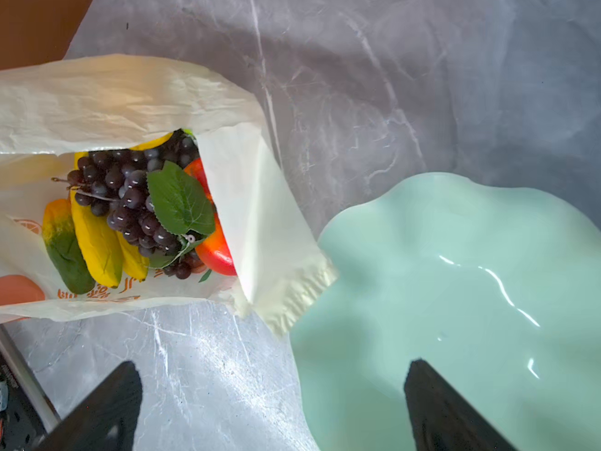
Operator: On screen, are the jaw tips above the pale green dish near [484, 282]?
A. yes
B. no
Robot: B
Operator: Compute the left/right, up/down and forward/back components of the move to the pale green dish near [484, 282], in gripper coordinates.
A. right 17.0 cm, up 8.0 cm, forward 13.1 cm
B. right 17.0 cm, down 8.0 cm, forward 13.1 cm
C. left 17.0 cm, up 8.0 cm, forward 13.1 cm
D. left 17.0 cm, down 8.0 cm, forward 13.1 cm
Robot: B
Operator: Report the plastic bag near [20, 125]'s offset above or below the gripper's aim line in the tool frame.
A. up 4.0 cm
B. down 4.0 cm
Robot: A
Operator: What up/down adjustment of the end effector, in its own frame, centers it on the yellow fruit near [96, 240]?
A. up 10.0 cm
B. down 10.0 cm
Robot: B
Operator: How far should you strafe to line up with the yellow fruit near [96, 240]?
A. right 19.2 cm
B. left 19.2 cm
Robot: B
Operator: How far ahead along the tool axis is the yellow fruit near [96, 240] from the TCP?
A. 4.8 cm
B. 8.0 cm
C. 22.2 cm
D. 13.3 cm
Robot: C
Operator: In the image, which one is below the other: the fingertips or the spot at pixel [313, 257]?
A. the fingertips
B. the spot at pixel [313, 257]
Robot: A
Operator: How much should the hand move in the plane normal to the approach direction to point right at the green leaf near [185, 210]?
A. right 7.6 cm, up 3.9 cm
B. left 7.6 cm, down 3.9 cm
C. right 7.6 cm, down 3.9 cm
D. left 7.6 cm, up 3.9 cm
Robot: B
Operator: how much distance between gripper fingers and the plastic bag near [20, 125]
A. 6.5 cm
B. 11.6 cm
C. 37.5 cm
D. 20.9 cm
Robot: D
